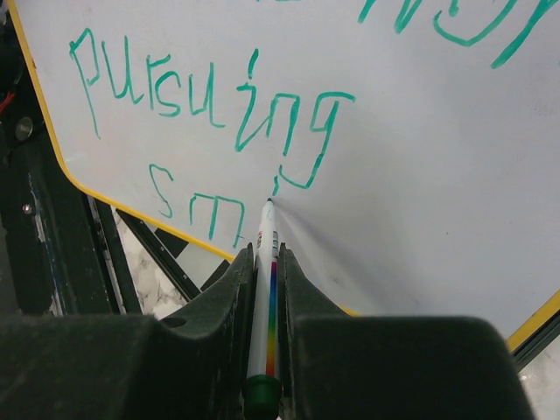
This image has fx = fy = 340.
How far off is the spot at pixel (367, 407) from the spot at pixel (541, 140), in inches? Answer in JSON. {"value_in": 5.7}
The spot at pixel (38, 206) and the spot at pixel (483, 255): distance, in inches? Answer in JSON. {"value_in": 17.8}
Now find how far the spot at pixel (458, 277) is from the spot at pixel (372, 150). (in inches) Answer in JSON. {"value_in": 3.3}
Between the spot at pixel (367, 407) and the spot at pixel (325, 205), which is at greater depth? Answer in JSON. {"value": "spot at pixel (325, 205)"}
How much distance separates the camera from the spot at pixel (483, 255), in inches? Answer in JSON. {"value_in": 6.6}
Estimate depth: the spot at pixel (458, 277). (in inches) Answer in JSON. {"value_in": 7.1}
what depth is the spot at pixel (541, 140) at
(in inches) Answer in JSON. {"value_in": 5.2}
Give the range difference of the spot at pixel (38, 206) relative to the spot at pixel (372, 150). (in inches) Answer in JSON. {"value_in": 9.3}
